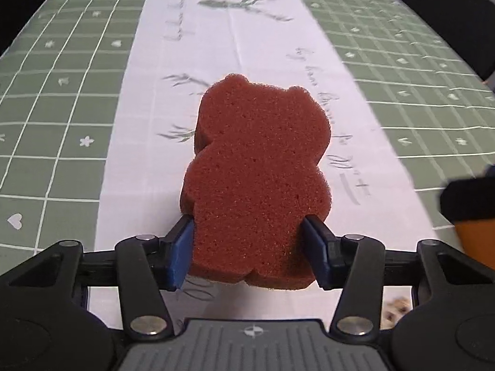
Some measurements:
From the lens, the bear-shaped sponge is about 158 millimeters away.
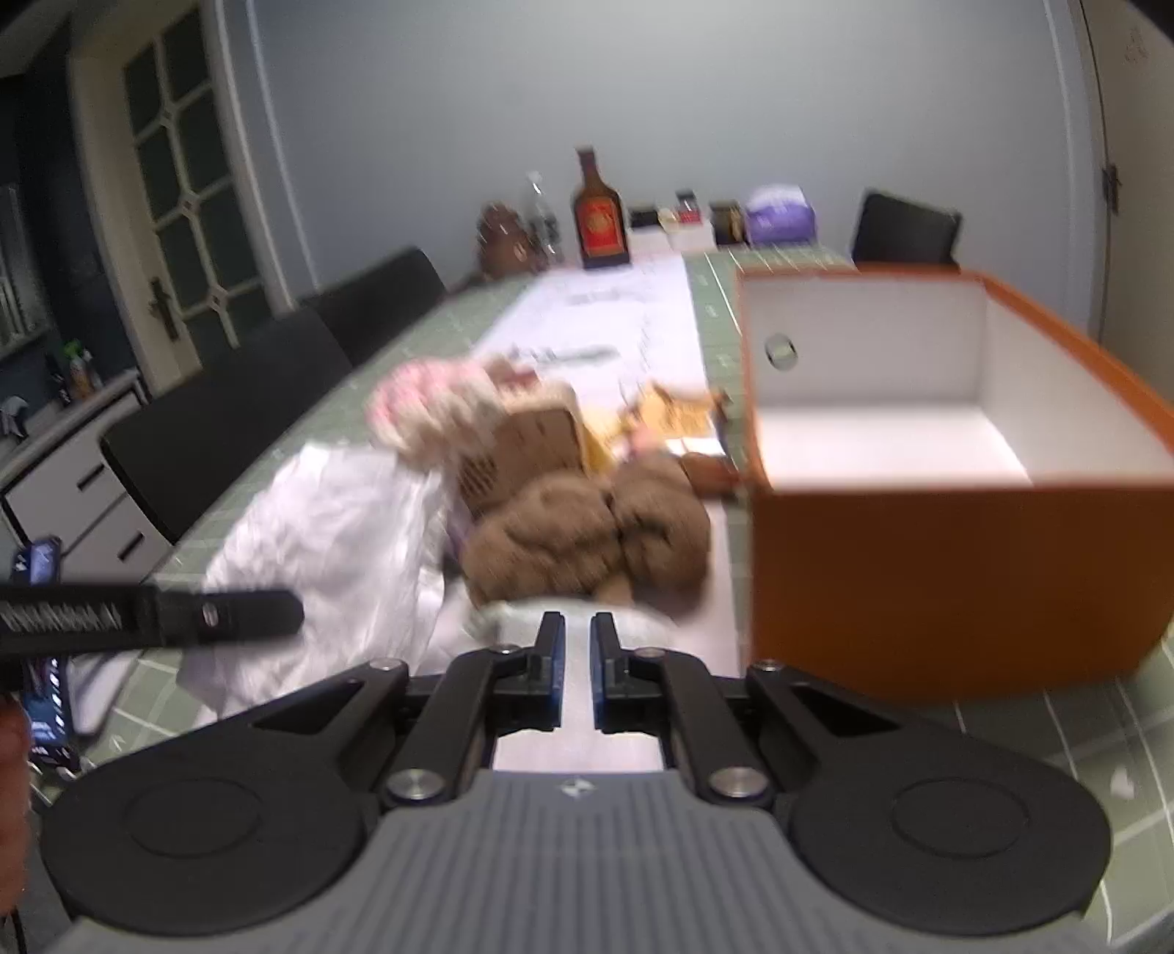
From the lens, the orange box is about 387 millimeters away.
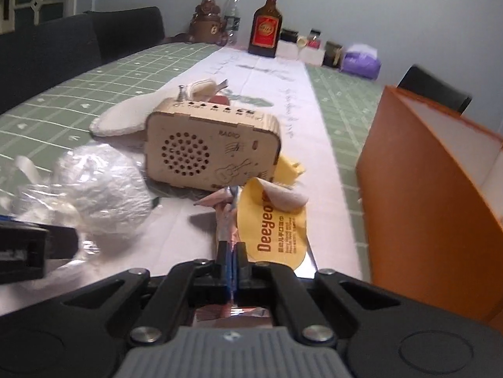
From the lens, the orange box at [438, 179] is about 150 millimeters away.
